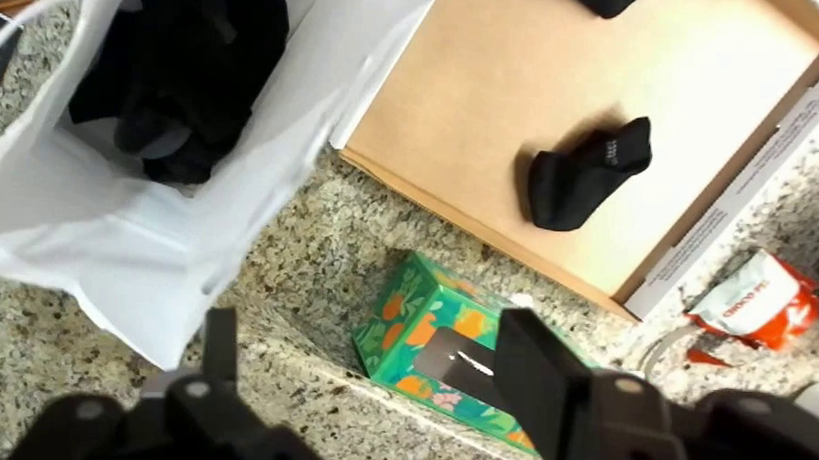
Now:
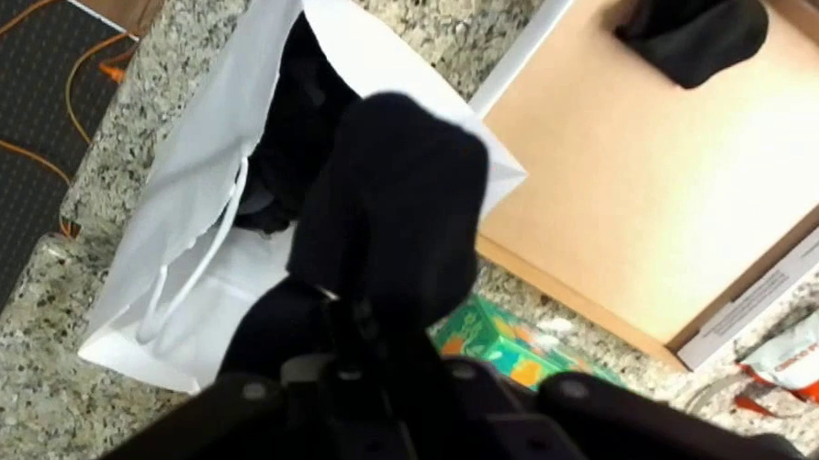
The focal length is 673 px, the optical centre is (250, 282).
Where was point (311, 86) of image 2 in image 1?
[221, 21]
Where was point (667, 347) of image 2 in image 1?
[613, 299]
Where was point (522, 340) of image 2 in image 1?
[464, 290]
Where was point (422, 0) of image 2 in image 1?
out of view
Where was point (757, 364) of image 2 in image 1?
[706, 313]
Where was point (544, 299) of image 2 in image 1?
[484, 254]
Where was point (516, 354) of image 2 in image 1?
[458, 304]
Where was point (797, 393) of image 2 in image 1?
[747, 339]
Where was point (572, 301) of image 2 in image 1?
[512, 252]
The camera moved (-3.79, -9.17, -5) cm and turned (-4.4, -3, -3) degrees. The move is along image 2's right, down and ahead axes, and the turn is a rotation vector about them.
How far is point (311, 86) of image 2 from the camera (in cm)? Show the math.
In image 1: (221, 21)
Lens distortion: small
Without the rotation = (221, 21) rotated by (4.4, 3, 3) degrees = (271, -41)
Parallax in y = -41 - 86 = -127 px
Pixels from centre = -41 - 282 = -323 px
Depth = (focal length * move down - pixels from centre * move ahead) / parallax = (673 * (-9.17) - (-323) * (-5)) / (-127) = (-6171.41 - 1615) / (-127) = -7786.41 / (-127) = 61.3 cm
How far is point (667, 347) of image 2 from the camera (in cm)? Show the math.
In image 1: (613, 299)
Lens distortion: small
Without the rotation = (613, 299) rotated by (4.4, 3, 3) degrees = (660, 268)
Parallax in y = 268 - 347 = -79 px
Pixels from centre = 268 - 282 = -14 px
Depth = (focal length * move down - pixels from centre * move ahead) / parallax = (673 * (-9.17) - (-14) * (-5)) / (-79) = (-6171.41 - 70) / (-79) = -6241.41 / (-79) = 79.0 cm
